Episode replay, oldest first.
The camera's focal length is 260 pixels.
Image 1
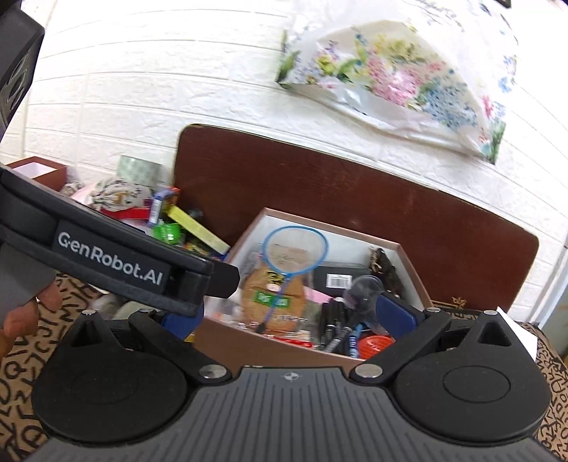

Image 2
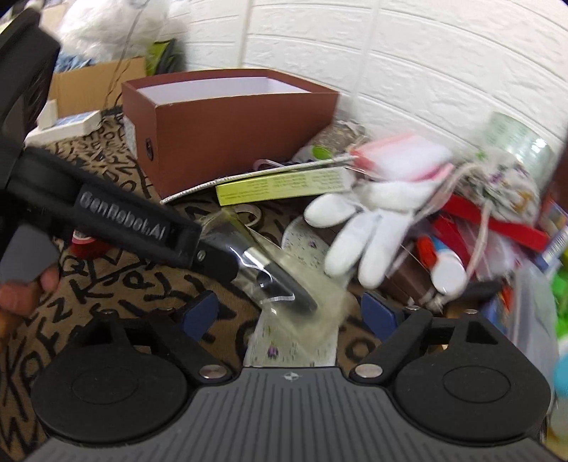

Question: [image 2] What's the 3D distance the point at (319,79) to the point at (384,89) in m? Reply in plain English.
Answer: Straight-line distance, the point at (319,79) to the point at (384,89): 0.132 meters.

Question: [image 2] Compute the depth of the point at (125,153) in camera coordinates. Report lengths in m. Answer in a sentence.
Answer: Looking through the camera, the point at (125,153) is about 0.345 meters away.

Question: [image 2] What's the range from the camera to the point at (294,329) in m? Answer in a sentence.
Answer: The z-distance from the camera to the point at (294,329) is 0.177 meters.

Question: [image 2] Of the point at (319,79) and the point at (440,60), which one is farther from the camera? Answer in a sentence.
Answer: Out of the point at (440,60) and the point at (319,79), the one further from the camera is the point at (319,79).

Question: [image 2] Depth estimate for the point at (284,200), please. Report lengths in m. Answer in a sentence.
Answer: The depth at the point at (284,200) is 0.303 meters.

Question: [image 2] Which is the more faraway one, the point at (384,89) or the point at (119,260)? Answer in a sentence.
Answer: Of the point at (384,89) and the point at (119,260), the one sitting further away is the point at (384,89).

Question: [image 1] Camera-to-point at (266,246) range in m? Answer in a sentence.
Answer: The point at (266,246) sits 0.409 meters from the camera.

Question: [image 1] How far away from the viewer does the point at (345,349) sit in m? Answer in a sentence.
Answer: The depth at the point at (345,349) is 0.284 meters.

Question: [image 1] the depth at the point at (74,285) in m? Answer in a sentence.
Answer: Seen from the camera, the point at (74,285) lies at a depth of 0.315 meters.

